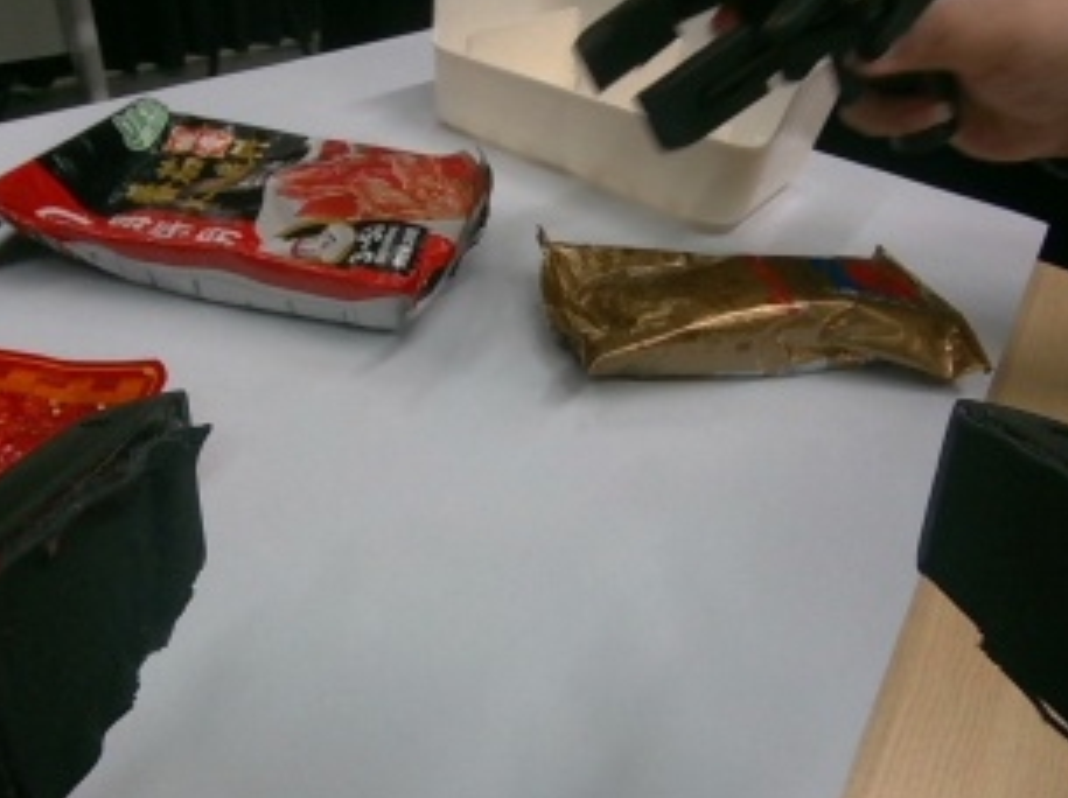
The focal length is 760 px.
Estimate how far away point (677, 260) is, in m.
0.336
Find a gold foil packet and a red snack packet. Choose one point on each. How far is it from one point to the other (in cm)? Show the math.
Gold foil packet: pixel (656, 313), depth ≈ 30.4 cm
Red snack packet: pixel (236, 215), depth ≈ 32.7 cm
Gap in the image plane ≈ 18.2 cm
Depth gap = 32.7 - 30.4 = 2.3 cm
Distance = √(gap in the image plane² + depth gap²) = √(18.2² + 2.3²) = 18.3 cm
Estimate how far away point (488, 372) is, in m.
0.299
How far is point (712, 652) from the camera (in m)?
0.212
